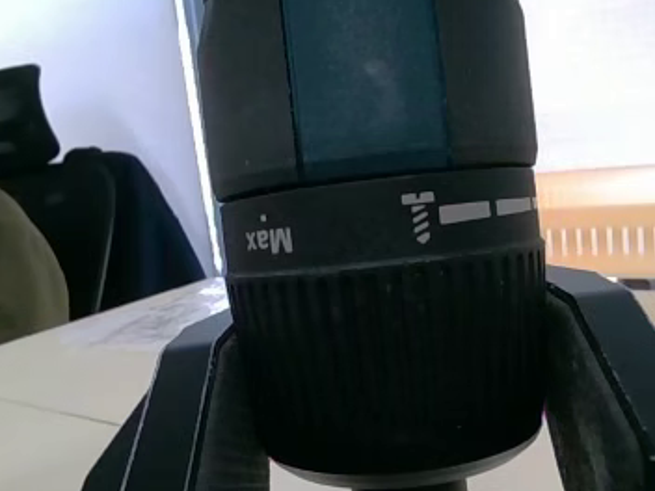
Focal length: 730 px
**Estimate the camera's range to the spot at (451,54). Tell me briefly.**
Close to 7.7 cm.

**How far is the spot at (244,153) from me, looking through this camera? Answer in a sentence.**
I'd say 8.0 cm.

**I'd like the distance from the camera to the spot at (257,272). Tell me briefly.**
Approximately 8.2 cm.

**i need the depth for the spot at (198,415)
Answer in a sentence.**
It's about 7.1 cm away.

